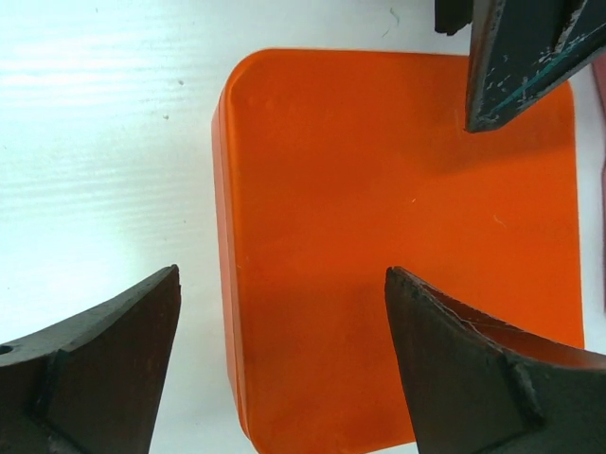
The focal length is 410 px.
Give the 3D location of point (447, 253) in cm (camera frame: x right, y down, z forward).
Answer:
(7.1, 1.3, 20.3)

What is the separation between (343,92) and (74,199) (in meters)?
0.148

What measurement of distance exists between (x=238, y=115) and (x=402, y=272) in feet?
0.303

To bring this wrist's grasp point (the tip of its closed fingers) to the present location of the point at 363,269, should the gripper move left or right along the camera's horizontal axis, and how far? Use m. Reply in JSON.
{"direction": "right", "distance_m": 0.036}

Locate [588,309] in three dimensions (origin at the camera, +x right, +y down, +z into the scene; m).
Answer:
(0.216, 0.063, 0.316)

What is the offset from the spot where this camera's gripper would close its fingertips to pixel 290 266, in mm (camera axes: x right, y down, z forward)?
(2, 0, 32)

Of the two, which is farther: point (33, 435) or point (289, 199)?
point (289, 199)

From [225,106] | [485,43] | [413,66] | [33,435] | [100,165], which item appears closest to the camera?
[33,435]

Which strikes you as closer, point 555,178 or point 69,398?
point 69,398

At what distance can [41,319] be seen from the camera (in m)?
0.210

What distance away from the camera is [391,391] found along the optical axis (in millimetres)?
197

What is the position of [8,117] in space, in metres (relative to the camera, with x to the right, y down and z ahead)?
(-0.149, -0.055, 0.199)

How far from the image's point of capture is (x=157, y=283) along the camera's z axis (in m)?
0.121

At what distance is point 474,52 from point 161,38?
0.163m

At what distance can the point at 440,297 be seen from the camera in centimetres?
11.2

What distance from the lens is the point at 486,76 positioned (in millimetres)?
134

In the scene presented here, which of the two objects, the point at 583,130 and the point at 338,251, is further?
the point at 583,130

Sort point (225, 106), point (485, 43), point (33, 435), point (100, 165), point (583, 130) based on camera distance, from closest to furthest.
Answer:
point (33, 435), point (485, 43), point (225, 106), point (100, 165), point (583, 130)

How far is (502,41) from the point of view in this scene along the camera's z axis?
0.124 metres

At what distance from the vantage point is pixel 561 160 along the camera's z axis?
218mm

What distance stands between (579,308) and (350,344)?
133mm

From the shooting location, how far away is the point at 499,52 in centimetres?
12.7

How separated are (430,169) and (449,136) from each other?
0.061 feet

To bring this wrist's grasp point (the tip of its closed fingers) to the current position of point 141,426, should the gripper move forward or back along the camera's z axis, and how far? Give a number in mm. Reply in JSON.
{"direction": "back", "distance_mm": 43}

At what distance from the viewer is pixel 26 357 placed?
65mm

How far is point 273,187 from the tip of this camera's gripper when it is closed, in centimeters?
4.4

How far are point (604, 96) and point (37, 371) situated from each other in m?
0.363
